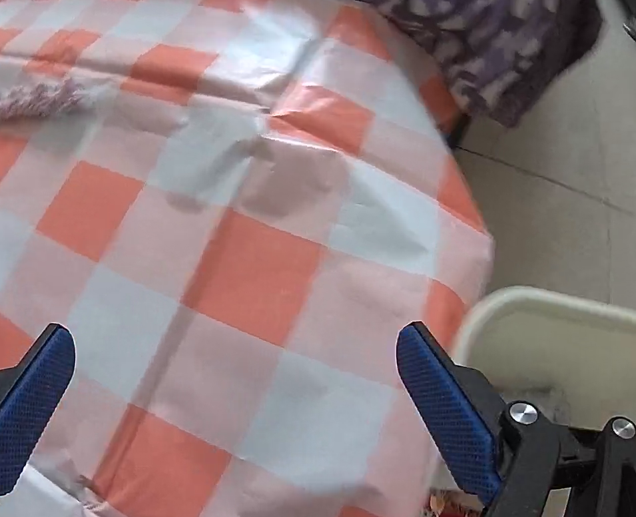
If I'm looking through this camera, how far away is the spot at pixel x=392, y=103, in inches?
~10.4 in
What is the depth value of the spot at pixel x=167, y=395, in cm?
~18.1 cm
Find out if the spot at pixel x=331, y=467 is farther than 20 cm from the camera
No
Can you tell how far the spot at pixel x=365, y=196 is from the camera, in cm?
~21.9 cm
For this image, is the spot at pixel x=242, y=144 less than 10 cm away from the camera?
No
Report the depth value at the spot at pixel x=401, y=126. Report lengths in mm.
~258 mm
